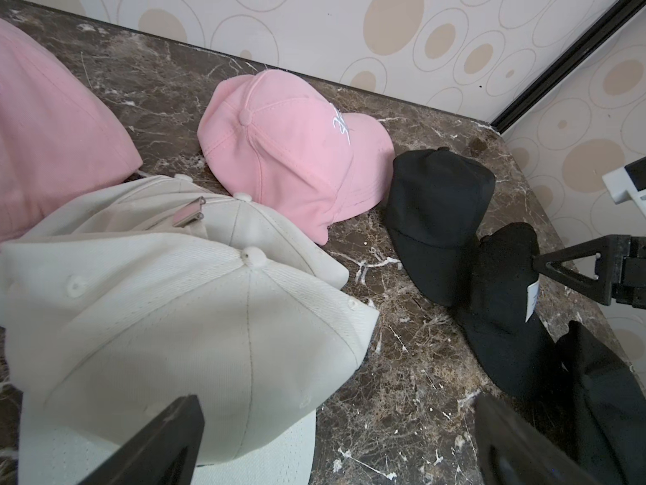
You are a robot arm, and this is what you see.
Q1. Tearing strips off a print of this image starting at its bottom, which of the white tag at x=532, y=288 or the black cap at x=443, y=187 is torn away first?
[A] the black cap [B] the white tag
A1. B

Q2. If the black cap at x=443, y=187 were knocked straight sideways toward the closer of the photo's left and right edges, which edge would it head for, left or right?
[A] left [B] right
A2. B

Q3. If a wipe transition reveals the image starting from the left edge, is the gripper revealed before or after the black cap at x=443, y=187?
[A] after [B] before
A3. B

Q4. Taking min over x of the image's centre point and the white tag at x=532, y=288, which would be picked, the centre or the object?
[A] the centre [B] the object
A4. A

